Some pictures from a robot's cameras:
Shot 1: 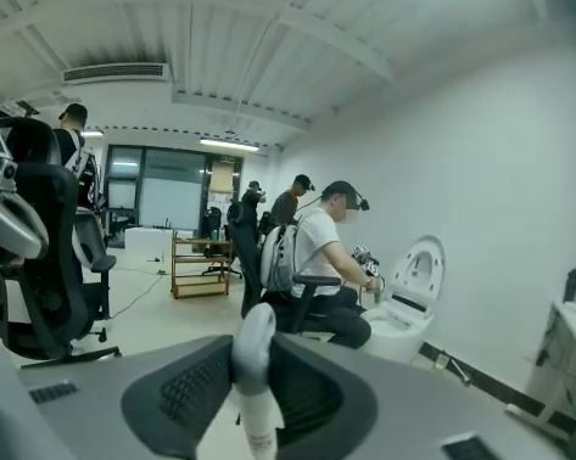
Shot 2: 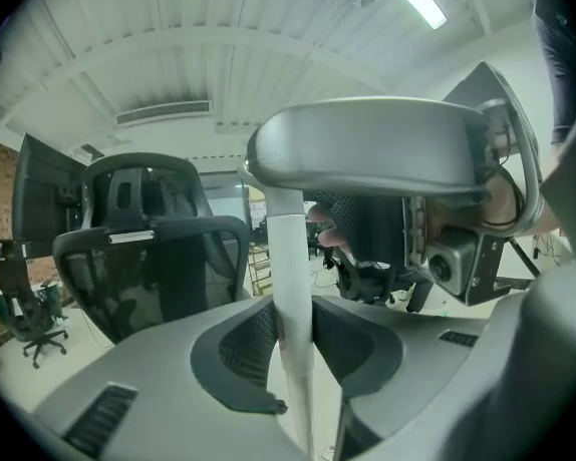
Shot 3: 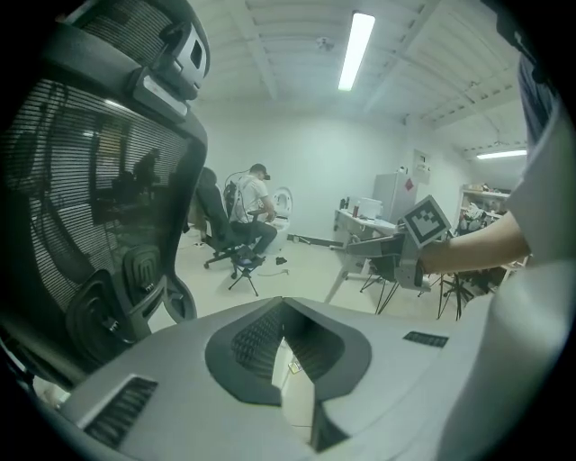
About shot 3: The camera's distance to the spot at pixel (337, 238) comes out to 2.53 meters.
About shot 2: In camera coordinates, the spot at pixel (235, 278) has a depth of 0.41 meters.
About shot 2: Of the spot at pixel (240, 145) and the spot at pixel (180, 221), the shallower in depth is the spot at pixel (180, 221).
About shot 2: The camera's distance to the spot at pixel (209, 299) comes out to 0.39 meters.
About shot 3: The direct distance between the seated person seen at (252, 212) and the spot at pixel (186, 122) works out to 1.15 meters.
